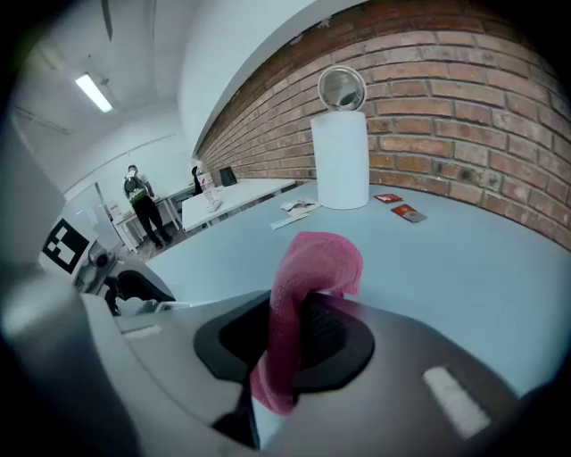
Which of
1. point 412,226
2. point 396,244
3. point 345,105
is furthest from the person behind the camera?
point 345,105

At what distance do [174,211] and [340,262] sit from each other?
10.970ft

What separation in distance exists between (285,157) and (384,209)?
605 millimetres

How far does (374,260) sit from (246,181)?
3.415 feet

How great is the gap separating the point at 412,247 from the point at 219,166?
2112 millimetres

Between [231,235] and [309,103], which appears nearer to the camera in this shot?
[231,235]

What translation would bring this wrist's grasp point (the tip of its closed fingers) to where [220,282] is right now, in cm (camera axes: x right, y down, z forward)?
(-9.6, 3.6, 7.9)

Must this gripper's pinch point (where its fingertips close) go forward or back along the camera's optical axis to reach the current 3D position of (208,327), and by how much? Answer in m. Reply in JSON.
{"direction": "back", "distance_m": 0.064}

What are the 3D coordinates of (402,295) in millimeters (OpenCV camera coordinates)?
(129, 80, 114)

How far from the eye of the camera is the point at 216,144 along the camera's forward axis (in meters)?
1.431

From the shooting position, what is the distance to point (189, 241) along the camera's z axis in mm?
320

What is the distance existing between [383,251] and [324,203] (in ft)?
0.645

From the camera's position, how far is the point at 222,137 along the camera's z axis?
1.211 meters

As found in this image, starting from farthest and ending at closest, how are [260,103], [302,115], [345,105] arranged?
[260,103]
[302,115]
[345,105]

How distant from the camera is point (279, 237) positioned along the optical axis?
26.2cm

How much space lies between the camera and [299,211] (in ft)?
1.113

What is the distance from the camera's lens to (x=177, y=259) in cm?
25.7

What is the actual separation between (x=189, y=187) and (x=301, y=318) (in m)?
3.472

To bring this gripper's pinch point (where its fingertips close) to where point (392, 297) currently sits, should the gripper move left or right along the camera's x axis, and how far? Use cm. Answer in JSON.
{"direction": "right", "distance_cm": 12.2}

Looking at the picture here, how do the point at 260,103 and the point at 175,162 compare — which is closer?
the point at 260,103

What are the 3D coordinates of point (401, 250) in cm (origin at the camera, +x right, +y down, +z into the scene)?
(17.2, 4.0, 16.8)

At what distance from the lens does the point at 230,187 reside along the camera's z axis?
0.925 meters

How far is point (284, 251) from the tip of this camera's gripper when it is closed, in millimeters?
119

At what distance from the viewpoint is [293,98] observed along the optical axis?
48.7 centimetres

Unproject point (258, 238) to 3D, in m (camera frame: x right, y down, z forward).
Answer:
(-0.061, 0.030, 0.273)

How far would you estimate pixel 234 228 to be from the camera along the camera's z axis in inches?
13.27

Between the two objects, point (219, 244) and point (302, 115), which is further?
point (302, 115)
